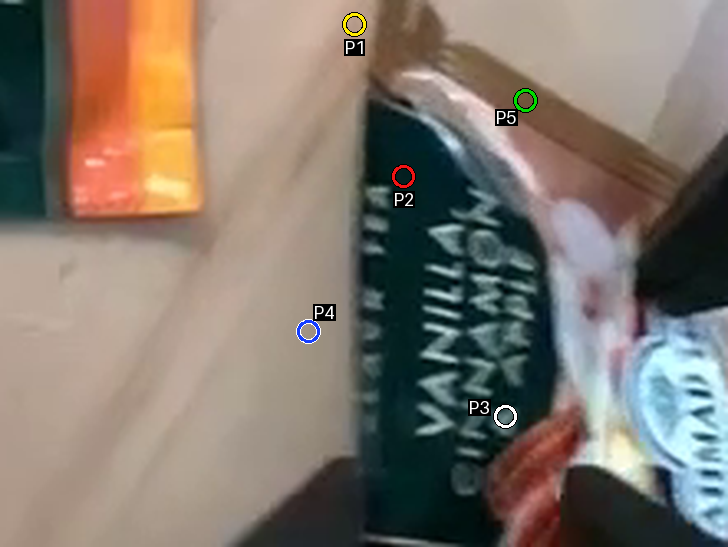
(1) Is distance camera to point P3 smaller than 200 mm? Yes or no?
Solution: yes
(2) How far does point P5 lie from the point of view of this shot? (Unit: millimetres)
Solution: 115 mm
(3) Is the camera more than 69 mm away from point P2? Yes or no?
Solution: yes
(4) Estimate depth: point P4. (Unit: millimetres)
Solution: 100 mm
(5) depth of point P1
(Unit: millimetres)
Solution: 101 mm
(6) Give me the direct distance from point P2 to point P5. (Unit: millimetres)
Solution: 19 mm
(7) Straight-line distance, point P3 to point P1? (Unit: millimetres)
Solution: 43 mm
